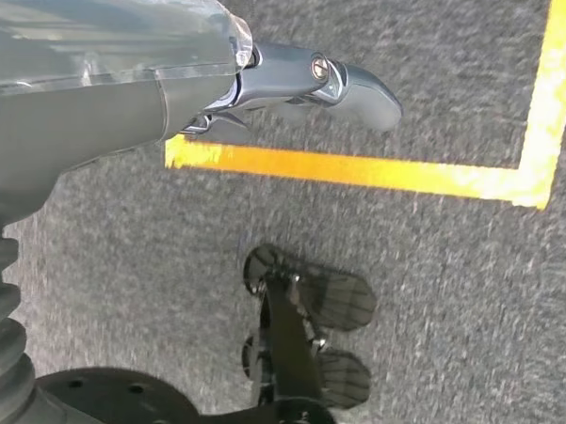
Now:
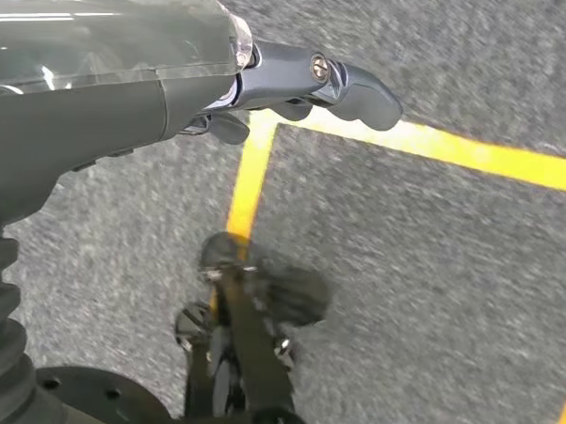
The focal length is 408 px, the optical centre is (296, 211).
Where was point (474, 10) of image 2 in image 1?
out of view
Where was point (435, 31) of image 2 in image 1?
out of view
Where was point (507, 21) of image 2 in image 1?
out of view
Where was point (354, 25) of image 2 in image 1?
out of view
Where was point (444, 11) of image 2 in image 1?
out of view
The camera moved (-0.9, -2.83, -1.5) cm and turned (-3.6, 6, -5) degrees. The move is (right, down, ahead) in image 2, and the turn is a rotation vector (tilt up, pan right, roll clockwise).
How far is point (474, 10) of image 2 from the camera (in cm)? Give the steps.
Same point in image 1: out of view, so can't triangulate
Depth ≈ 19.6 cm
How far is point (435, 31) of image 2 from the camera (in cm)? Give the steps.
Same point in image 1: out of view, so can't triangulate
Depth ≈ 20.1 cm
